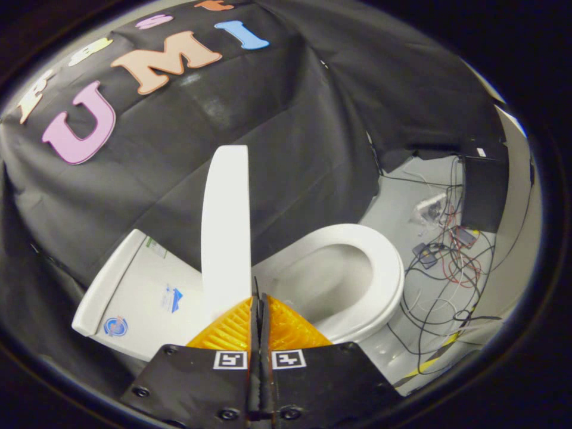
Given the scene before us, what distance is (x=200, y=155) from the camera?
0.572 m

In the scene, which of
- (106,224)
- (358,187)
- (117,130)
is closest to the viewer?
(117,130)

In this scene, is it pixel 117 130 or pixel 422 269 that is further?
pixel 422 269

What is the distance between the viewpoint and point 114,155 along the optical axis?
41.6 centimetres

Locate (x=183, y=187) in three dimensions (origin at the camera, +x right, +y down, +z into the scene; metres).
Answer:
(-0.330, -0.106, 0.570)

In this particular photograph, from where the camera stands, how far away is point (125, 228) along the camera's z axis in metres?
0.487

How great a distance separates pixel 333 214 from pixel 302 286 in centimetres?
48.4

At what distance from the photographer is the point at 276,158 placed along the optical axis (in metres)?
0.707

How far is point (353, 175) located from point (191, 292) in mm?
859

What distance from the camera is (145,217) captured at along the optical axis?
52.2 centimetres

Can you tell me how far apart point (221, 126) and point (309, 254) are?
544 millimetres

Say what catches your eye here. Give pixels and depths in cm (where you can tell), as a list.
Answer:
- seat ring (382, 257)
- black box (484, 190)
- tank (138, 292): 25.7 cm
- pale wall panel (516, 238)
- white toilet lid (226, 232)
- bowl (329, 279): 47.3 cm

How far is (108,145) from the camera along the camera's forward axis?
0.389m

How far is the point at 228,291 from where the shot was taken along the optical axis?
0.120 meters

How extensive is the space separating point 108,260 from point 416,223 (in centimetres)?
101.3

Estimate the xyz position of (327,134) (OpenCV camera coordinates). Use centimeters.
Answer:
(19.4, -40.6, 79.7)

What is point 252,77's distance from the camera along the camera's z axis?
55.9 centimetres

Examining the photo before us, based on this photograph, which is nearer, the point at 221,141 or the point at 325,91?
the point at 221,141
